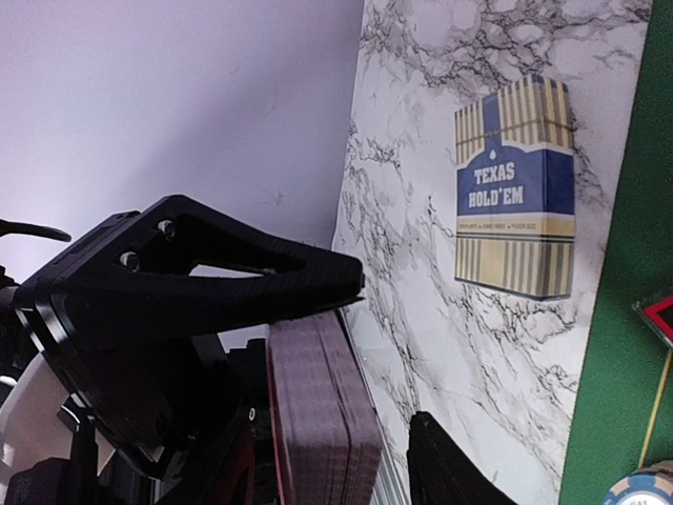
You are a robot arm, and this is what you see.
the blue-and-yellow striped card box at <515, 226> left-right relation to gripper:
Right
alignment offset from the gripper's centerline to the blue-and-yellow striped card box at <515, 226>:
Right: 7.6 centimeters / up: 3.7 centimeters
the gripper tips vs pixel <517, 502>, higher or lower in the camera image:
Higher
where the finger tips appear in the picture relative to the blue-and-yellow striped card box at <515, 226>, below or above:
Below
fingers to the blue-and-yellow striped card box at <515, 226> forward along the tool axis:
6.3 centimeters
